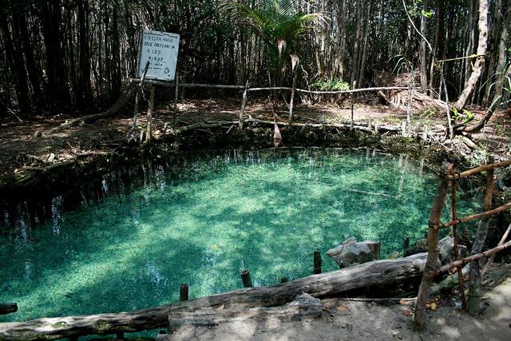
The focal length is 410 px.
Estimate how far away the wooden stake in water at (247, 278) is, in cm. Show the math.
Endpoints: (244, 270), (248, 287)
Actual span ~ 11.9 cm
Span in the image = sqrt((248 - 244)**2 + (287 - 270)**2) = 17 px
Distance from the camera = focal length * actual span / span in the image = 410 * 11.9 / 17 = 287.0 cm
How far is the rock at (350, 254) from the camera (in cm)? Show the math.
Endpoints: (327, 255), (379, 243)
Actual span ~ 39.8 cm
Span in the image = sqrt((379 - 327)**2 + (255 - 243)**2) = 53 px
Distance from the camera = focal length * actual span / span in the image = 410 * 39.8 / 53 = 307.9 cm
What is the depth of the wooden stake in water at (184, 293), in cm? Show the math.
Endpoints: (184, 283), (184, 301)
Actual span ~ 11.2 cm
Span in the image = 301 - 283 = 18 px
Distance from the camera = focal length * actual span / span in the image = 410 * 11.2 / 18 = 255.1 cm
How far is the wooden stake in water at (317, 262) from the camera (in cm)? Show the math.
Endpoints: (317, 250), (317, 274)
Actual span ~ 17.1 cm
Span in the image = 274 - 250 = 24 px
Distance from the camera = focal length * actual span / span in the image = 410 * 17.1 / 24 = 292.1 cm
